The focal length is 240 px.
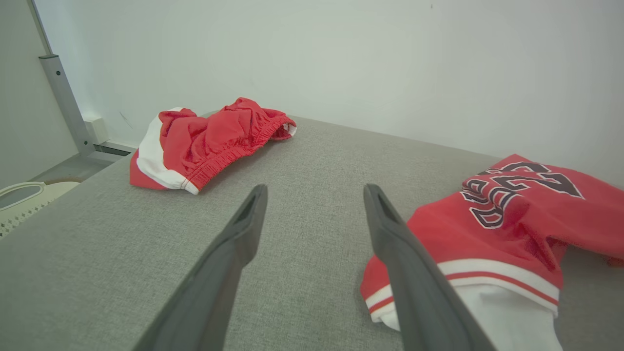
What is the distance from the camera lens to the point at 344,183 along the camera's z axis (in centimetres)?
29.9

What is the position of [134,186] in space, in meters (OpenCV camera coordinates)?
(-0.205, 0.000, 0.268)

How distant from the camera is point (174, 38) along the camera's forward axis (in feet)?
2.04

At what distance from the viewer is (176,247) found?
21.1 cm

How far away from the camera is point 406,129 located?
0.63m

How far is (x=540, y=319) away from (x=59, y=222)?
1.432 ft

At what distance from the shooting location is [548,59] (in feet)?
1.60

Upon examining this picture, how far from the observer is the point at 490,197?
23.3 cm

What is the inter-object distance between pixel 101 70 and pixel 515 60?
1.15 m

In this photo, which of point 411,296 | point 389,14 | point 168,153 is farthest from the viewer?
point 389,14

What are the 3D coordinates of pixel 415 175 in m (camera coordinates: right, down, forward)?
(0.148, -0.016, 0.331)

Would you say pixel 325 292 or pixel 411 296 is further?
pixel 325 292

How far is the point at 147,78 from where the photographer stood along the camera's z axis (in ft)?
2.28

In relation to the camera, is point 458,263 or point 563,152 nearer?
point 458,263

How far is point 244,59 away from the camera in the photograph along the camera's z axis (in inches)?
24.45

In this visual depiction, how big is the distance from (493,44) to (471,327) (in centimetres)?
67.7

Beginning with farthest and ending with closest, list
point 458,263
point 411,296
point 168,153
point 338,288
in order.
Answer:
point 168,153 → point 338,288 → point 458,263 → point 411,296

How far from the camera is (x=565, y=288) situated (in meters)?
0.21

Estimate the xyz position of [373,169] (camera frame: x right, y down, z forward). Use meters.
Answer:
(0.088, -0.024, 0.333)

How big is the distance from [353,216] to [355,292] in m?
0.08

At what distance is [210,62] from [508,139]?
0.82 metres

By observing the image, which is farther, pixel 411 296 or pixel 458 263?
pixel 458 263

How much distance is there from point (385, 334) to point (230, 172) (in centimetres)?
23.9
